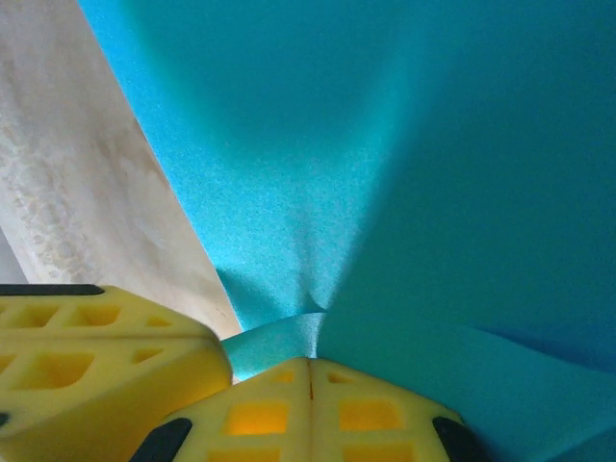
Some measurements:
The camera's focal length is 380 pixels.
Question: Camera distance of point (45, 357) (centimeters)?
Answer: 7 centimeters.

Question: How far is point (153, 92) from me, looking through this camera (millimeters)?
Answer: 93 millimeters.

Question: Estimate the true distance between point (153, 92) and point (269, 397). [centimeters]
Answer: 8 centimeters.

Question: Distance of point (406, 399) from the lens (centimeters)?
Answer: 7 centimeters.

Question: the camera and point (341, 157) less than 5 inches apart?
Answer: Yes.

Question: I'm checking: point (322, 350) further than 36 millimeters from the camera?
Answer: Yes.

